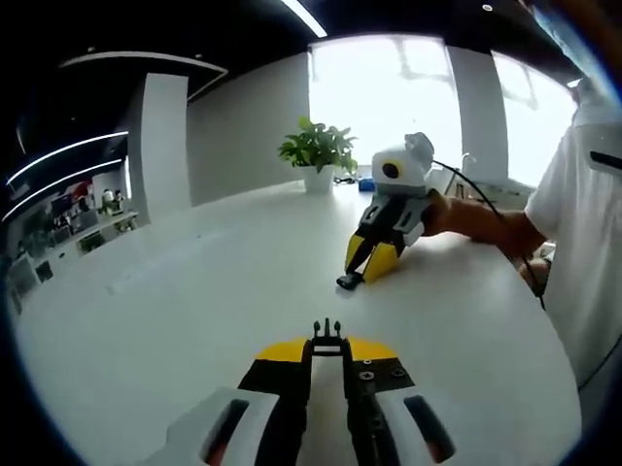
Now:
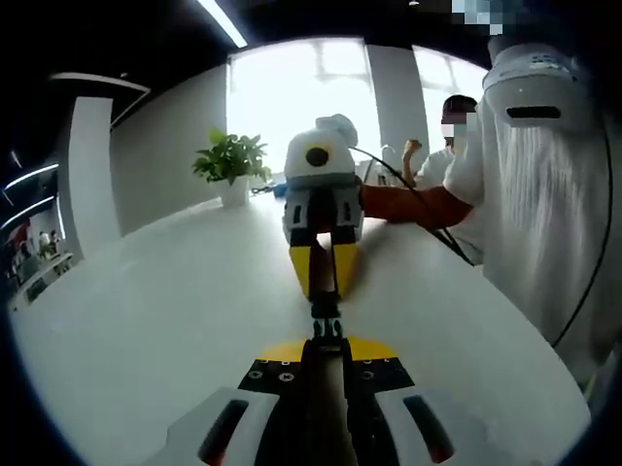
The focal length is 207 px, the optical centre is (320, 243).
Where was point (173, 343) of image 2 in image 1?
[272, 324]
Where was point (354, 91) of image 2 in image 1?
[437, 93]
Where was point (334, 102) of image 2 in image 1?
[417, 102]
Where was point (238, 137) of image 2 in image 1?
[326, 127]
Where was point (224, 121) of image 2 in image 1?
[306, 108]
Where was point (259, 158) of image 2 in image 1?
[347, 150]
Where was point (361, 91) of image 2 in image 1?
[444, 94]
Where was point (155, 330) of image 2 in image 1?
[249, 308]
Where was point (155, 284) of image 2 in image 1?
[244, 261]
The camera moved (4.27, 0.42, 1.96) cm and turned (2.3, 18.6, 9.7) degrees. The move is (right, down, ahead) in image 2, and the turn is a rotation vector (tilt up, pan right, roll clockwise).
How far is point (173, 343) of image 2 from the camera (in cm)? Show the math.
In image 1: (272, 324)
Lens distortion: too large to triangulate
Depth ≈ 12.4 cm
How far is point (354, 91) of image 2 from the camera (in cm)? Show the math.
In image 1: (437, 93)
Lens distortion: too large to triangulate
Depth ≈ 180.1 cm
